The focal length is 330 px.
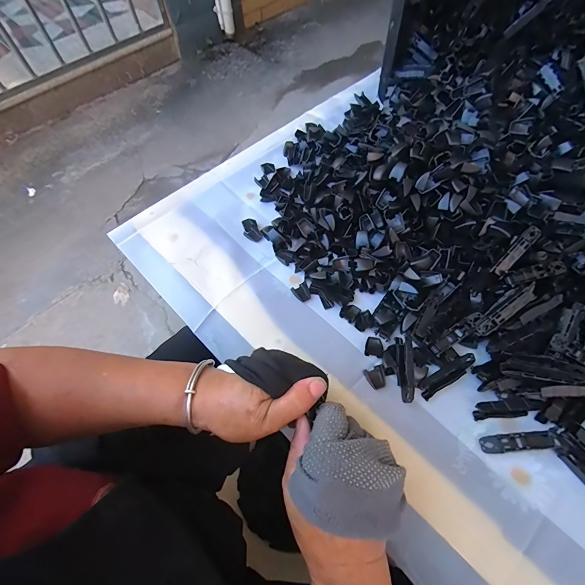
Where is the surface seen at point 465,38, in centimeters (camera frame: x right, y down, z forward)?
(25.2, -37.1, 47.5)

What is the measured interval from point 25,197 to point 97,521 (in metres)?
1.332

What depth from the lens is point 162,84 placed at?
4.712 feet

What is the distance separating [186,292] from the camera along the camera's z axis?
419mm

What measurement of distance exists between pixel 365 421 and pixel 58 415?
261 mm

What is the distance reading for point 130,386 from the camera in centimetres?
27.1

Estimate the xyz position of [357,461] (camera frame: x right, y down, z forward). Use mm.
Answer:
(46, 119, 228)

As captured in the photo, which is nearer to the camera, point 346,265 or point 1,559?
point 1,559

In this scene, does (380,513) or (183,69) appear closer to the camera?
(380,513)

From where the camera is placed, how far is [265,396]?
255 millimetres

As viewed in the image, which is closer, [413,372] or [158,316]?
[413,372]

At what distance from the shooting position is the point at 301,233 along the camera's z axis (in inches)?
16.94

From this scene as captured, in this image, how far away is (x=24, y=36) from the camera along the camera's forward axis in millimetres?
1398

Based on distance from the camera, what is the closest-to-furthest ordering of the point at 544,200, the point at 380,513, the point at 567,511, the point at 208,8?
the point at 380,513 → the point at 567,511 → the point at 544,200 → the point at 208,8

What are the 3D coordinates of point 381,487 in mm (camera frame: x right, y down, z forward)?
(63, 138, 229)

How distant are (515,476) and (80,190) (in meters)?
1.424

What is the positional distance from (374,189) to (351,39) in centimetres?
159.1

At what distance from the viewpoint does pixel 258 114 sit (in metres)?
1.411

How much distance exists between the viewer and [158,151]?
4.111ft

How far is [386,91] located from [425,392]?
493mm

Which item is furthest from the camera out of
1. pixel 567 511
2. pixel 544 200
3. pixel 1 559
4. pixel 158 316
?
pixel 158 316

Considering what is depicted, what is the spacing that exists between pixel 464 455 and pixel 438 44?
0.566 m

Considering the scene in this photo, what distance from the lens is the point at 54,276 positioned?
99.0 cm
